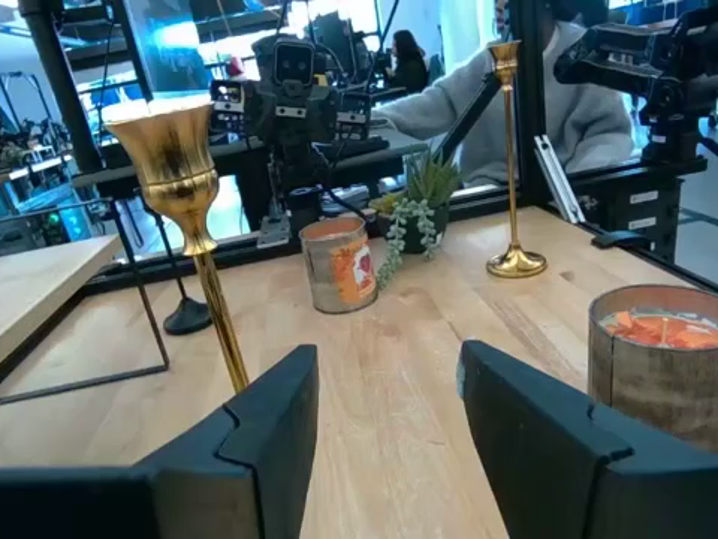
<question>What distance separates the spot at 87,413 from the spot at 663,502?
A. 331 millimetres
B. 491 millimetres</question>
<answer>B.</answer>
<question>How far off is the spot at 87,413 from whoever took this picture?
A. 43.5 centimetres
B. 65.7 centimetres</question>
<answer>A.</answer>
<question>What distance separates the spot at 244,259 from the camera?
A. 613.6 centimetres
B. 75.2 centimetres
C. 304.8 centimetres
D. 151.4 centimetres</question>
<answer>B.</answer>
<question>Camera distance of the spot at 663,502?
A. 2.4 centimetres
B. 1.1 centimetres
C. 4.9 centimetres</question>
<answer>C.</answer>
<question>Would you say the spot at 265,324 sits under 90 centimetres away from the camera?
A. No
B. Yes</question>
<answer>B.</answer>
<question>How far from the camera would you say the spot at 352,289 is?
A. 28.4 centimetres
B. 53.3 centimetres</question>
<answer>B.</answer>
